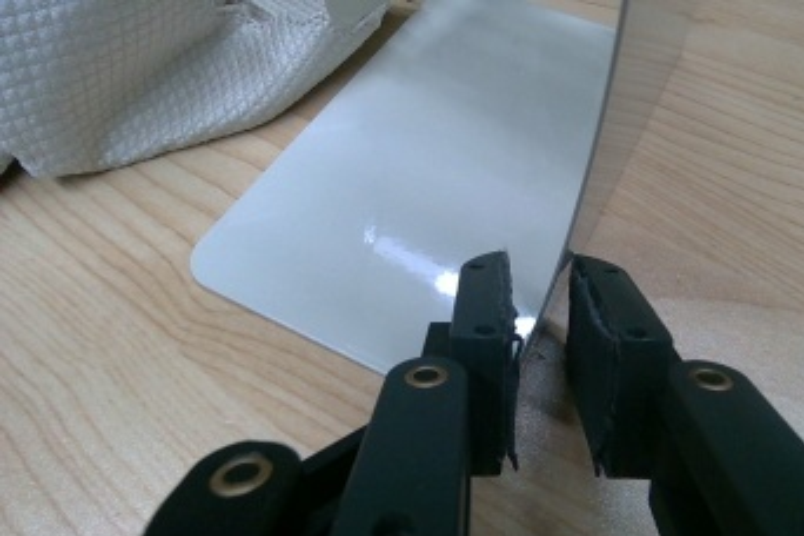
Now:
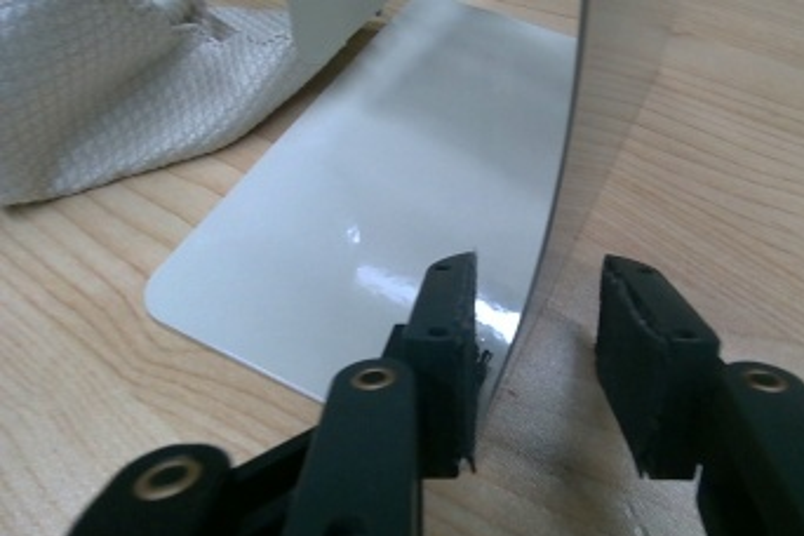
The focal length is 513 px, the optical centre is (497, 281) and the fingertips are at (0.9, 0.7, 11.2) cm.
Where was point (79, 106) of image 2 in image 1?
[130, 82]
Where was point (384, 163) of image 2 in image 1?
[415, 141]
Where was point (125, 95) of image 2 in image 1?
[172, 73]
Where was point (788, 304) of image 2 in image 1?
out of view
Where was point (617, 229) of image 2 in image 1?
[642, 205]
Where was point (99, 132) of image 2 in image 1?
[147, 108]
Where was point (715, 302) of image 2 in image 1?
[738, 275]
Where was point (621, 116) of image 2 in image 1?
[644, 98]
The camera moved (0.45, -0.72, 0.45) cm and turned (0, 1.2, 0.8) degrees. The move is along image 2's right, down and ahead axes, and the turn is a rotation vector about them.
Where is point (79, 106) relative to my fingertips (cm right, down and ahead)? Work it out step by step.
Same point in image 1: (130, 82)
Lens distortion: small
Without the rotation = (130, 82) rotated by (0, -1.2, -0.8) degrees = (111, 84)
Shift in x = 111 - 79 = 32 px
Pixels from centre = 111 - 497 = -386 px
Depth = (focal length × move right - pixels from centre × move ahead) / shift = (513 × 0.45 - (-386) × 0.45) / 32 = (230.85 - (-173.7)) / 32 = 404.55 / 32 = 12.6 cm
Right of the camera ≈ -10.4 cm
Down from the camera ≈ -4.4 cm
Offset = (right, down, depth) - fingertips = (-10.4, -4.4, 12.6) - (0.9, 0.7, 11.2) = (-11.3, -5.1, 1.4) cm
If I closed now, would that point be between the fingertips? no
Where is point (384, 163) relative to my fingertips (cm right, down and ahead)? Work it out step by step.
Same point in image 1: (415, 141)
Lens distortion: small
Without the rotation = (415, 141) rotated by (0, -1.2, -0.8) degrees = (402, 142)
Shift in y = 142 - 163 = -21 px
Pixels from centre = 142 - 281 = -139 px
Depth = (focal length × move down - pixels from centre × move ahead) / shift = (513 × (-0.72) - (-139) × 0.45) / (-21) = (-369.36 - (-62.55)) / (-21) = -306.81 / (-21) = 14.6 cm
Right of the camera = (x - centre x) × depth / focal length = (384 - 497) × 14.6 / 513 = -3.2 cm
Down from the camera = (y - centre y) × depth / focal length = (163 - 281) × 14.6 / 513 = -3.4 cm
Offset = (right, down, depth) - fingertips = (-3.2, -3.4, 14.6) - (0.9, 0.7, 11.2) = (-4.1, -4.1, 3.4) cm
If I closed now, would that point be between the fingertips? no
